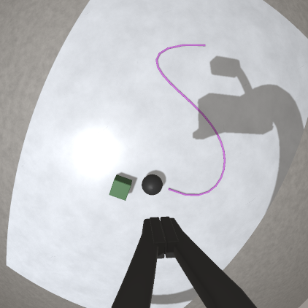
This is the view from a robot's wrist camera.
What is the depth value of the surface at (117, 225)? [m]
0.376
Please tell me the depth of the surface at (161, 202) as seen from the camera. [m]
0.370
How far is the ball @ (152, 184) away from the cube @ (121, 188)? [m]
0.058
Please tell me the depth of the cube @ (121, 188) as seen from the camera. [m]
0.325
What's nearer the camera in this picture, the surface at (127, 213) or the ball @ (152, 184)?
ball @ (152, 184)
